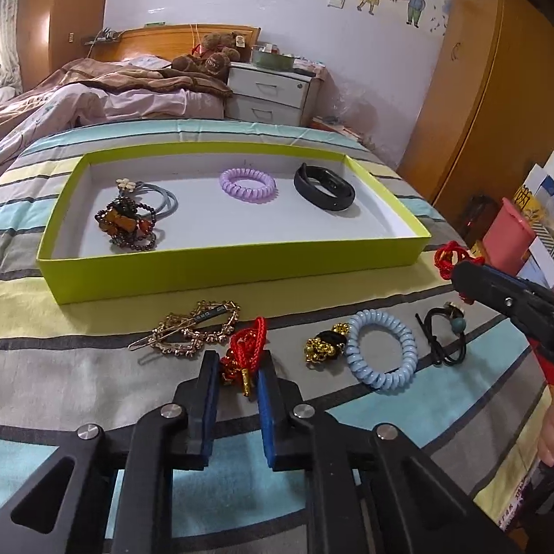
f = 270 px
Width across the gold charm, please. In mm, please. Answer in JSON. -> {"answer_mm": 16}
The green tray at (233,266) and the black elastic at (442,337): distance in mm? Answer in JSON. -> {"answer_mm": 163}
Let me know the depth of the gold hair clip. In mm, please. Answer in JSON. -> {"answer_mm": 142}
